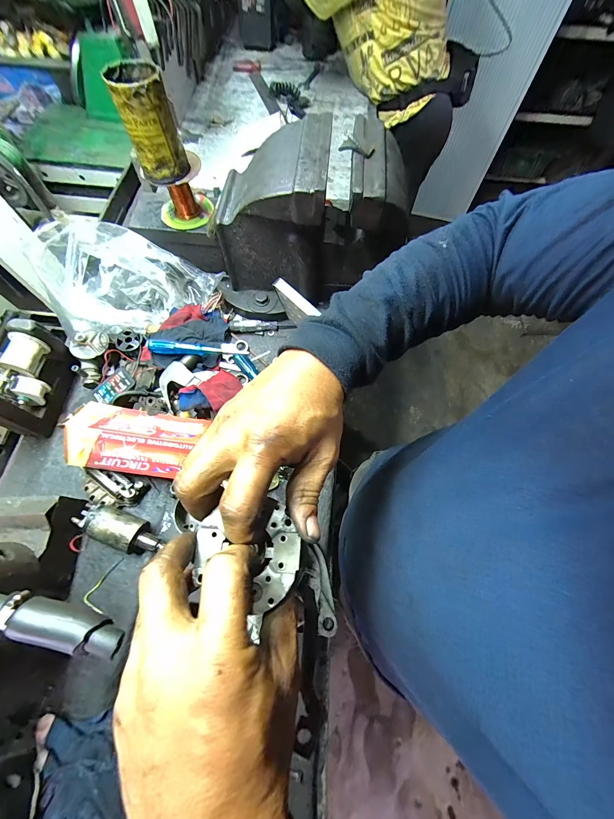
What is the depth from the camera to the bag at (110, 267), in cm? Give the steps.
Opposite edges: (47, 222), (200, 304)
Actual span parallel to the image plane ≈ 33.4 cm
Span in the image = √((200 - 47)² + (304 - 222)²) = 174 px
Focal length ≈ 290 px
Depth = focal length × actual span / span in the image = 290 × 33.4 / 174 = 55.7 cm
